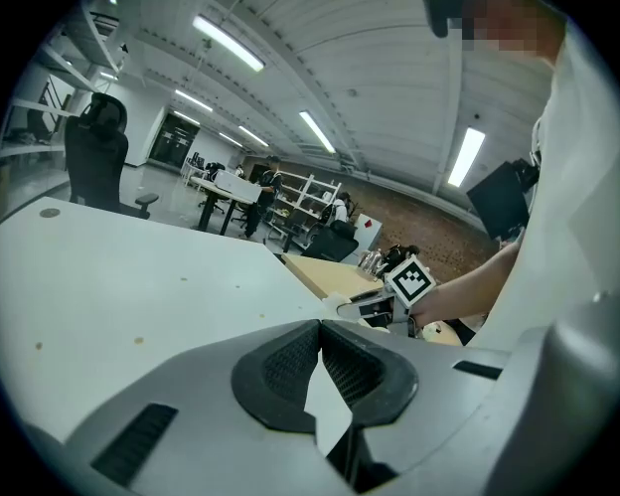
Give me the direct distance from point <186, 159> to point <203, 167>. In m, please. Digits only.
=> 0.798
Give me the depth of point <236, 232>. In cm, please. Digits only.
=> 286.0
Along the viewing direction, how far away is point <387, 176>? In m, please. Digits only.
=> 3.446
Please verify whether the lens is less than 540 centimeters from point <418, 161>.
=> Yes
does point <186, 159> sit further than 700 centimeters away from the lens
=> No
